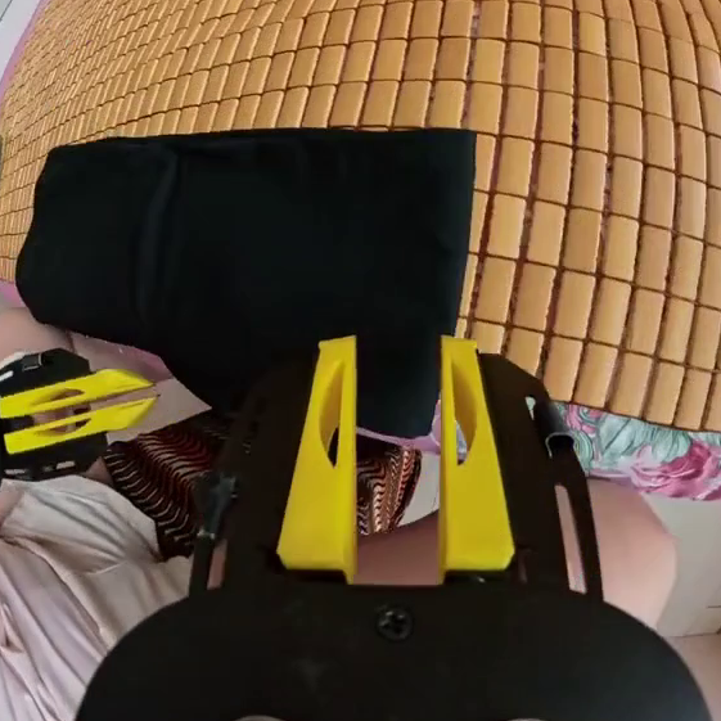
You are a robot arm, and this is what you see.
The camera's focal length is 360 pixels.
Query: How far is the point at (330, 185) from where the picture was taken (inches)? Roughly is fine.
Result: ~10 inches
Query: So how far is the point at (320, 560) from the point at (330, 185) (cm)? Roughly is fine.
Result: ~26 centimetres
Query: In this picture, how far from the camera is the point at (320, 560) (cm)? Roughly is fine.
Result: ~6 centimetres
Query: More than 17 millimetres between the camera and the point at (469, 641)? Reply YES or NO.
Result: YES
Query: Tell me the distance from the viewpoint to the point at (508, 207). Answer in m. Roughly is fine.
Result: ~0.24 metres
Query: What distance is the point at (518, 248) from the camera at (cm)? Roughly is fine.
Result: ~24 centimetres
